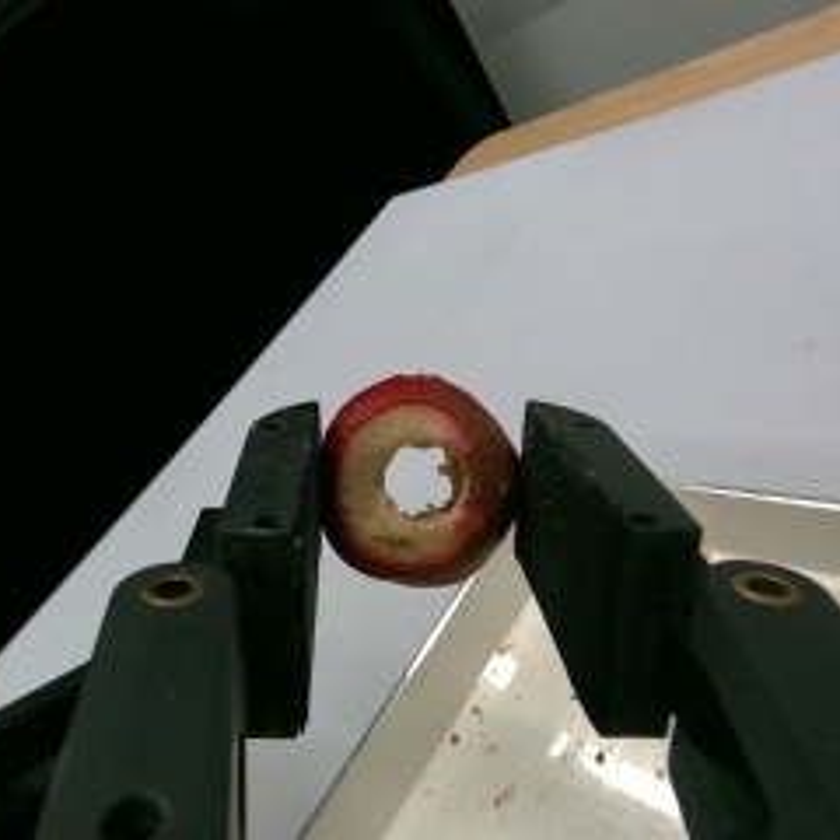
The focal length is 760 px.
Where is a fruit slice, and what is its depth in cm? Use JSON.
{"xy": [425, 547], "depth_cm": 8.5}
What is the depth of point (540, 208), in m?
0.41
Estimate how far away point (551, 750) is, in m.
0.18
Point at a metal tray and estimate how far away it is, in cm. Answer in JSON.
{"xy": [484, 761], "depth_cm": 19.2}
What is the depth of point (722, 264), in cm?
27.3
